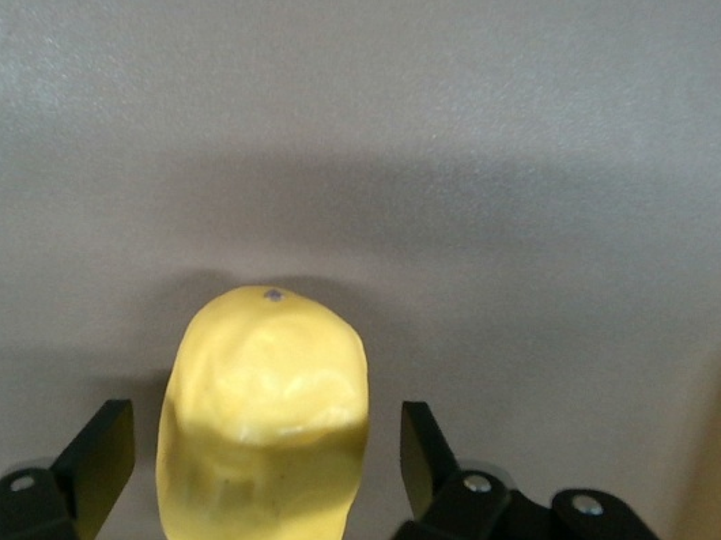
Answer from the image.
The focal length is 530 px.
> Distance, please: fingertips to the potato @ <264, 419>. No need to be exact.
0.04 m.
